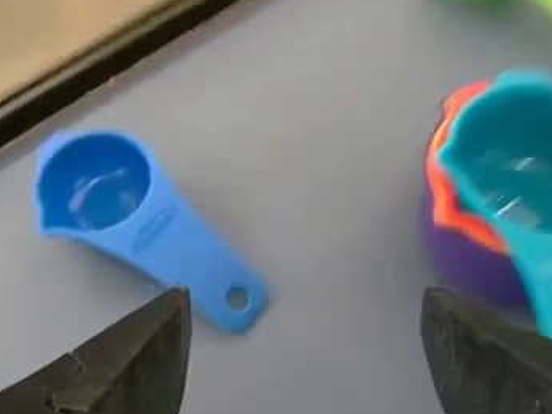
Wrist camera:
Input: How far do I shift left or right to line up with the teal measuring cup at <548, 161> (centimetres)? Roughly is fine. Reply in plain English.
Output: Centering the tool tip on the teal measuring cup at <548, 161> calls for a sideways translation of 11 centimetres to the right.
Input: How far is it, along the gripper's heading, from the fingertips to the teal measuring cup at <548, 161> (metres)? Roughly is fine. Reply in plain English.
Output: The along-axis distance from the fingertips to the teal measuring cup at <548, 161> works out to 0.12 metres.
